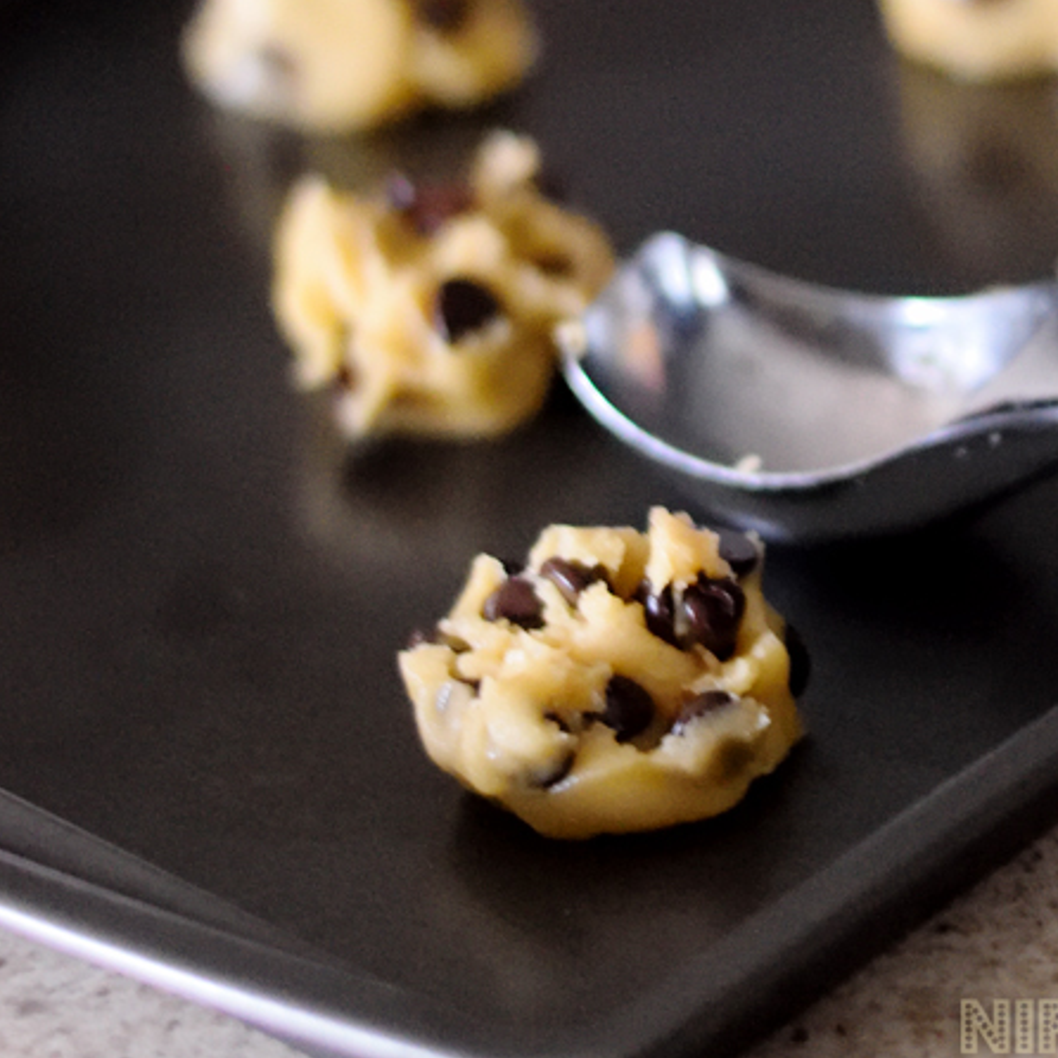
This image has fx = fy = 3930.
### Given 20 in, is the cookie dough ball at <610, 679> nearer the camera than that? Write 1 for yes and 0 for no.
1

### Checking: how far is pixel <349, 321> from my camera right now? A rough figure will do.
19 in

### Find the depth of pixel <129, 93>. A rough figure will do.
21 in

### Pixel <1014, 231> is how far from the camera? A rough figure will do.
20 in

